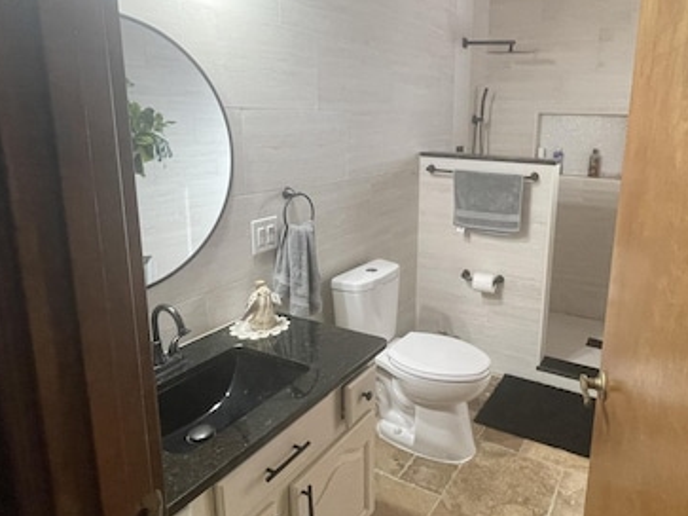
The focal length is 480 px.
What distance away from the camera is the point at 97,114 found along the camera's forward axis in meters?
0.45

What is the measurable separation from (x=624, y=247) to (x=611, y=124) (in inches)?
98.6

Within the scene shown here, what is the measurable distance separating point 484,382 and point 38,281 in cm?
181

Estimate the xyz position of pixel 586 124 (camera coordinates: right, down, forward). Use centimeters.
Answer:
(168, -92, 295)

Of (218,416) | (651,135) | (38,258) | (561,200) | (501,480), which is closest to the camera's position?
(38,258)

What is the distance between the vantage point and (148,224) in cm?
146

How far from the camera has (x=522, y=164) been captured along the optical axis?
2.30 metres

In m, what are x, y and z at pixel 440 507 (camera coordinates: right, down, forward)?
(0.40, 0.96, 1.89)

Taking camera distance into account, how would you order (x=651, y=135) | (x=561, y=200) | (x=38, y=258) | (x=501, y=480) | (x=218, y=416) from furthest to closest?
(x=561, y=200) → (x=501, y=480) → (x=218, y=416) → (x=651, y=135) → (x=38, y=258)

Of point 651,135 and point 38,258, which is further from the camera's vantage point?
point 651,135

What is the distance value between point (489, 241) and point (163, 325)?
169 cm

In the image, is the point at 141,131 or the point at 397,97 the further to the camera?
the point at 397,97

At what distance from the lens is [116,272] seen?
0.49m

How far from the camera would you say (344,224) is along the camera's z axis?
2190 mm

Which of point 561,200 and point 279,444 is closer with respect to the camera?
point 279,444

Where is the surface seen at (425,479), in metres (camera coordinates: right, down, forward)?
(0.37, 0.92, 2.04)

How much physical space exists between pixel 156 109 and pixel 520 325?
2.07m

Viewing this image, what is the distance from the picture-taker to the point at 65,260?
45 cm

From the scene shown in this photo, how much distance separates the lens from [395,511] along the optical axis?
1.90 metres

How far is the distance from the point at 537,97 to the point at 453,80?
689 mm

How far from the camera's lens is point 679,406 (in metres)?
0.59

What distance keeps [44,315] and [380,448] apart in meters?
2.02

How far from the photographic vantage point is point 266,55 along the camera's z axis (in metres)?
1.67
